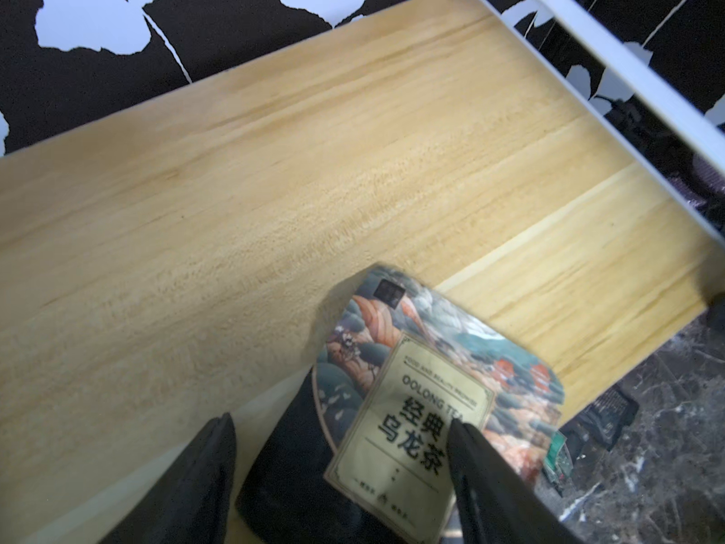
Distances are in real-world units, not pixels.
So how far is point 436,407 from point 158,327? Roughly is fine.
10 centimetres
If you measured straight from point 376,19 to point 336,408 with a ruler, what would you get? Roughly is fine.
18 centimetres
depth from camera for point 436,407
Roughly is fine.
10 centimetres
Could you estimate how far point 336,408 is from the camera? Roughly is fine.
10 centimetres
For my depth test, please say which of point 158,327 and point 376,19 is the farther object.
Point 376,19
